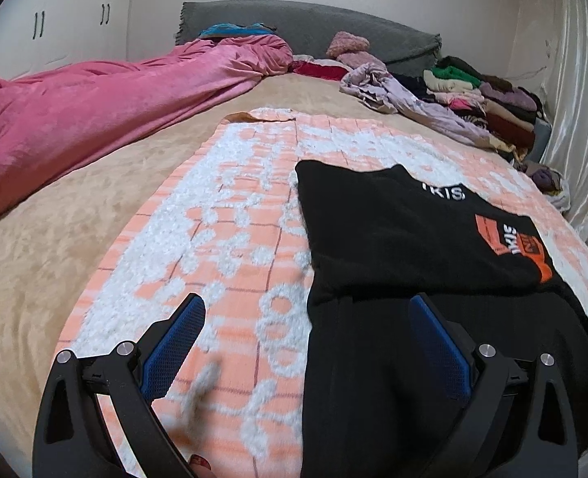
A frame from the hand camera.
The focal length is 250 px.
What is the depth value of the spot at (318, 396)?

0.119 m

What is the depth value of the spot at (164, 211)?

0.241 m

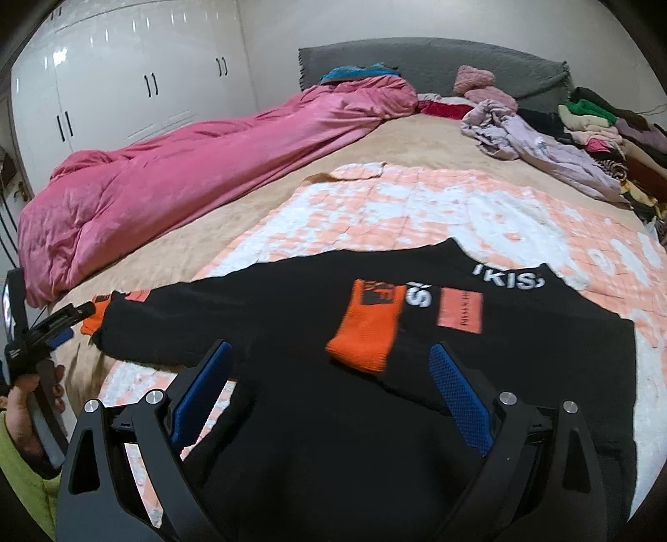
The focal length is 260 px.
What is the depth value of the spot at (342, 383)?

0.186 m

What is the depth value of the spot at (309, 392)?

0.183 m

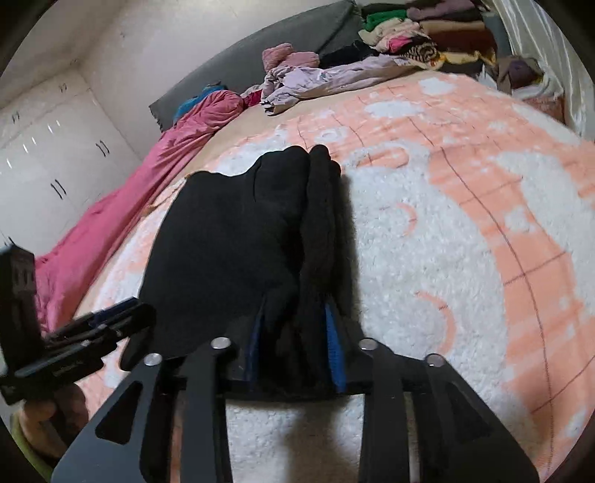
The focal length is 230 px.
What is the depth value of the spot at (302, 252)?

0.147 m

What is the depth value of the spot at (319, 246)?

0.140 m

